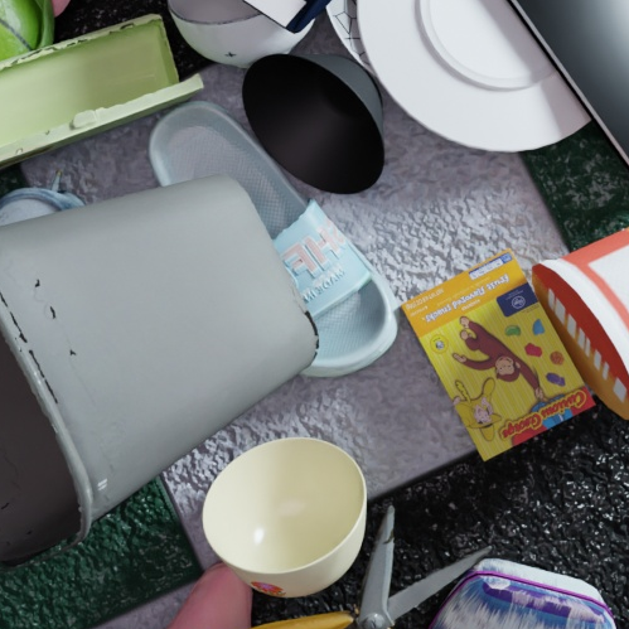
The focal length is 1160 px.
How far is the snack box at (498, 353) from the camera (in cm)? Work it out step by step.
Edges: (458, 273), (542, 431)
Physical span ≈ 13.1 cm
Span in pixels = sqrt((542 - 458)^2 + (431 - 273)^2) = 179 px
Depth = focal length * physical span / span in pixels = 1160 * 13.1 / 179 = 84.9 cm
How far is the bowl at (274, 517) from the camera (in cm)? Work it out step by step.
Edges: (202, 517), (366, 517)
Physical span ≈ 11.8 cm
Span in pixels = 366 - 202 = 164 px
Depth = focal length * physical span / span in pixels = 1160 * 11.8 / 164 = 83.5 cm
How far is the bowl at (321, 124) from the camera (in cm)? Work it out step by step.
Edges: (243, 108), (382, 108)
Physical span ≈ 10.3 cm
Span in pixels = 382 - 243 = 139 px
Depth = focal length * physical span / span in pixels = 1160 * 10.3 / 139 = 86.0 cm
